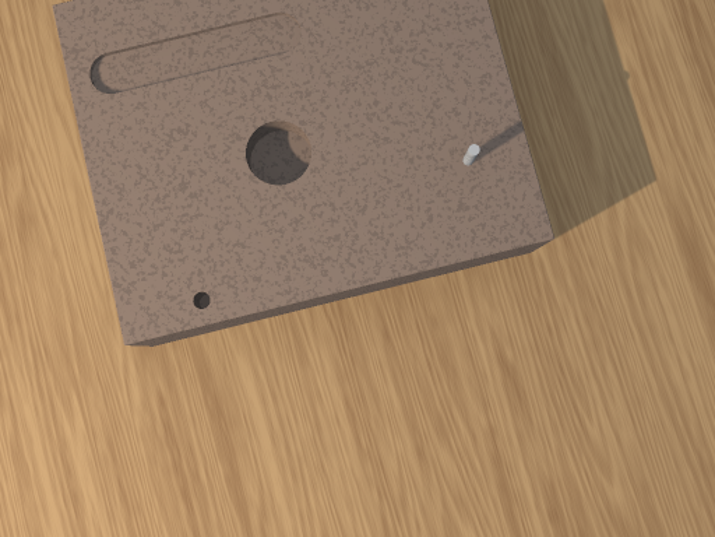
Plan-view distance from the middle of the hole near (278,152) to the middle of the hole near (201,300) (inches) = 3.3
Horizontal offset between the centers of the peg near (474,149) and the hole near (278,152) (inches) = 3.8
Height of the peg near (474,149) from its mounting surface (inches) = 0.8
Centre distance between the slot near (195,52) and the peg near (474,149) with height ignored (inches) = 5.9
